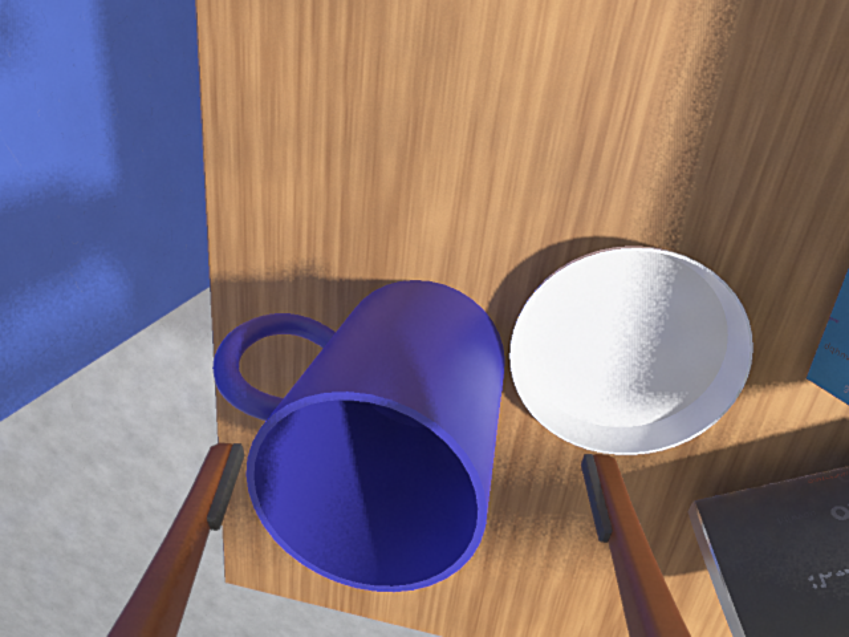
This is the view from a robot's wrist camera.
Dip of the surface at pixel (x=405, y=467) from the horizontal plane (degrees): 90
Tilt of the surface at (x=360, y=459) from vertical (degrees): 0
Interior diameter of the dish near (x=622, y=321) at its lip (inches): 4
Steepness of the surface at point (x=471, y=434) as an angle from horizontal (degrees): 90
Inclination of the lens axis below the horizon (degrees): 65
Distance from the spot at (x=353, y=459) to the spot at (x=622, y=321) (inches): 6
